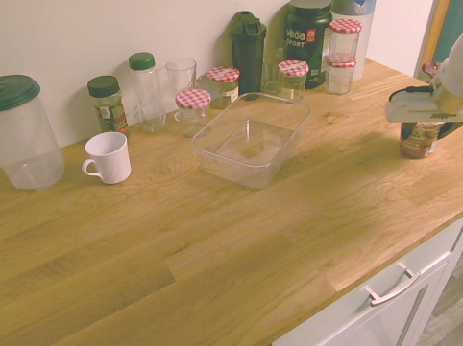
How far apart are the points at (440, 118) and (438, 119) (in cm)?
0.4
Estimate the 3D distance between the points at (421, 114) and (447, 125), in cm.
11.9
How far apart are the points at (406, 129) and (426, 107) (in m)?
0.103
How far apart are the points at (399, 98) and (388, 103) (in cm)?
3.5
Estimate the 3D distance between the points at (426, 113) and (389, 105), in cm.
6.5
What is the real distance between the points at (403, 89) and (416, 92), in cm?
2.2
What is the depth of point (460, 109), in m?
0.618
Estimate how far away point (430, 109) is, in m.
0.678
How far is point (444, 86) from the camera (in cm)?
60.1
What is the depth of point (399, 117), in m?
0.705
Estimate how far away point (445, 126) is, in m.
0.775
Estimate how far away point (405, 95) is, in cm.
66.0
